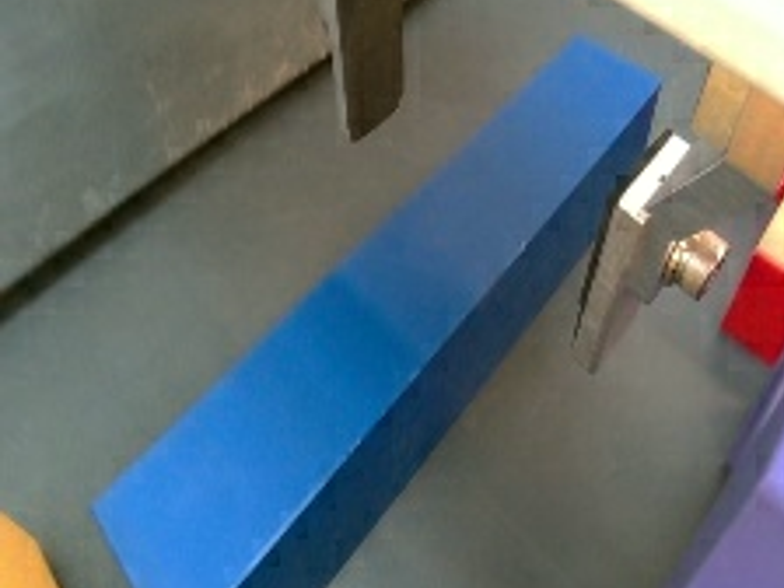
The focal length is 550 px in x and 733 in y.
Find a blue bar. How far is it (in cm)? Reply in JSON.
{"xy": [239, 516], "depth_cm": 12.3}
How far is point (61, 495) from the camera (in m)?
0.166
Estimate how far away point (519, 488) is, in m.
0.164
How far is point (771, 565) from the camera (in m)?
0.061
